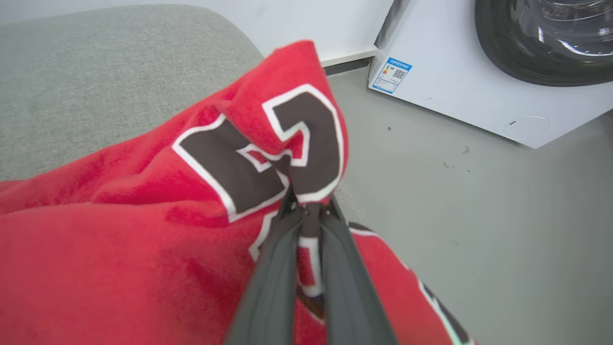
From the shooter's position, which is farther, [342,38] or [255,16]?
[342,38]

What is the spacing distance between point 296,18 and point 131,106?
503mm

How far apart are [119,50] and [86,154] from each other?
0.105 m

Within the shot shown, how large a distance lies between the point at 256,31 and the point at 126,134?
46.9 cm

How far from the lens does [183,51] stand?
20.5 cm

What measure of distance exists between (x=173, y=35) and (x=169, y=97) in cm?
8.9

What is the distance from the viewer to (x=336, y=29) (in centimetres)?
63.3

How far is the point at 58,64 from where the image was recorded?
0.533ft

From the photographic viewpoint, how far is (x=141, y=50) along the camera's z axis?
7.53 inches

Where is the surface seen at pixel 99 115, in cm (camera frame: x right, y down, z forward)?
(-13.7, -3.6, 14.9)

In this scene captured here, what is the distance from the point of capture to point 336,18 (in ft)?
1.970

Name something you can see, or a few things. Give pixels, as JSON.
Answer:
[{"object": "blue label", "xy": [391, 75]}, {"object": "red jersey T-shirt", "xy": [120, 249]}, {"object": "washing machine", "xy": [479, 101]}]

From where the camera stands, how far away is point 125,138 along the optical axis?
14.6 cm

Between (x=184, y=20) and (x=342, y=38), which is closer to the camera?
(x=184, y=20)

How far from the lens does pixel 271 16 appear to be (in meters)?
0.506

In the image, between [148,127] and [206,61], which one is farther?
[206,61]

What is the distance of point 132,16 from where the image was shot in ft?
0.711

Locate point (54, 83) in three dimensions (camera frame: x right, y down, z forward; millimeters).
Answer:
(-176, -61, 153)
